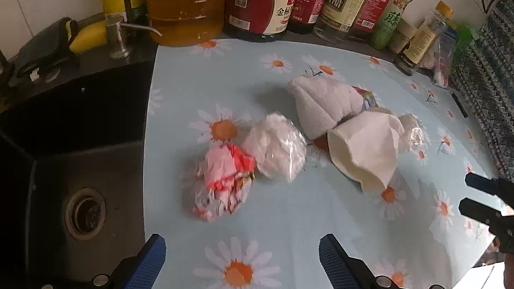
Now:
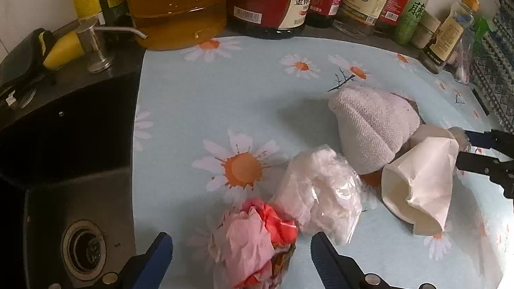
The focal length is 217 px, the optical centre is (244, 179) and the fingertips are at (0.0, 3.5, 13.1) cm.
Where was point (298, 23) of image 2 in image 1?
[279, 30]
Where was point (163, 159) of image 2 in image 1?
[168, 121]
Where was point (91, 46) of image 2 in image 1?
[116, 38]
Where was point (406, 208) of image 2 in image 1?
[352, 168]
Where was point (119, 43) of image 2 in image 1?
[136, 37]
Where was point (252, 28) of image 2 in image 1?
[242, 33]
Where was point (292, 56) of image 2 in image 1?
[271, 56]
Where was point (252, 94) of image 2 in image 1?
[236, 82]
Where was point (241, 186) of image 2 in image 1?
[221, 140]
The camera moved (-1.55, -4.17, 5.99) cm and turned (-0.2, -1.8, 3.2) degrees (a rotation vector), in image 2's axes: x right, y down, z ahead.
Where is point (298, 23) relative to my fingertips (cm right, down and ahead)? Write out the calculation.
Same point in image 1: (279, 30)
Lens distortion: too large to triangulate
Depth ≈ 20.1 cm
Right of the camera ≈ 6.4 cm
Down from the camera ≈ -18.4 cm
Offset = (right, down, depth) - fingertips = (6.4, -18.4, 20.1) - (0.0, 3.5, 13.1) = (6.4, -21.9, 7.0) cm
Would closing now pinch that exact spot? no
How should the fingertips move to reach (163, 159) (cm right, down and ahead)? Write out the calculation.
Same point in image 1: (168, 121)
Lens distortion: too large to triangulate
Depth ≈ 14.9 cm
Right of the camera ≈ -5.8 cm
Down from the camera ≈ -1.4 cm
Offset = (right, down, depth) - fingertips = (-5.8, -1.4, 14.9) - (0.0, 3.5, 13.1) = (-5.8, -4.9, 1.8) cm
Would closing now pinch that exact spot? no
